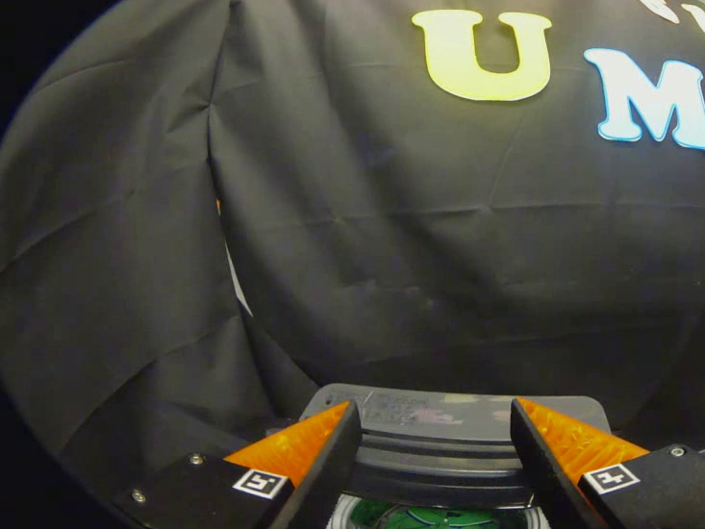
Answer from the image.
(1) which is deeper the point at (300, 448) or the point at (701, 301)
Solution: The point at (701, 301) is more distant.
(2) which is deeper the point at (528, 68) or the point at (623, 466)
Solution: The point at (528, 68) is more distant.
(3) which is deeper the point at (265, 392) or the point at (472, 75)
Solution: The point at (265, 392) is more distant.
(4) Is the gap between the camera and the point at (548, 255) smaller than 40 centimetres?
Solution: No
